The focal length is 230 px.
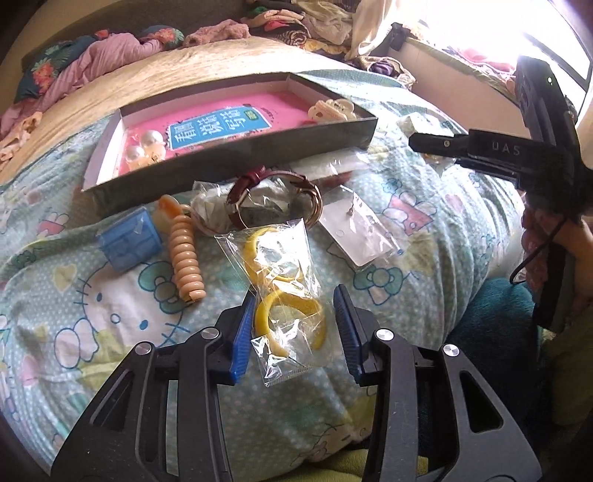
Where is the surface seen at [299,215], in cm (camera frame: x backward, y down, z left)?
(-17.6, -1.6, -0.3)

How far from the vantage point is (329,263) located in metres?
0.160

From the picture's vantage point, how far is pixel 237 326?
82 mm

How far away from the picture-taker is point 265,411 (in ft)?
0.336

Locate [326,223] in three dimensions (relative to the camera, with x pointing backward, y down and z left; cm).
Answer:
(-17.7, -1.0, -2.4)

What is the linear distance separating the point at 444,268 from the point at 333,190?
0.404 ft

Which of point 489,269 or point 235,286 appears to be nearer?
point 235,286

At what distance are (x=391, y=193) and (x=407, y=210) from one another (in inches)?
0.97

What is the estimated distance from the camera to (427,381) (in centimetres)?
6.0

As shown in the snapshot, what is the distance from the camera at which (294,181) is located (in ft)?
0.567

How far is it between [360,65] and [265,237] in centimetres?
169.0

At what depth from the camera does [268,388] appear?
0.357 feet

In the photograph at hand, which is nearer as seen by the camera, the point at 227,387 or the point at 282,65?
the point at 227,387

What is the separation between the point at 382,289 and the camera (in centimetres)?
15.0

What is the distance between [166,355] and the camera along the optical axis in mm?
64

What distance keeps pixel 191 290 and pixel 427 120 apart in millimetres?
463

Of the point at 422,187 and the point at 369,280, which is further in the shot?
the point at 422,187
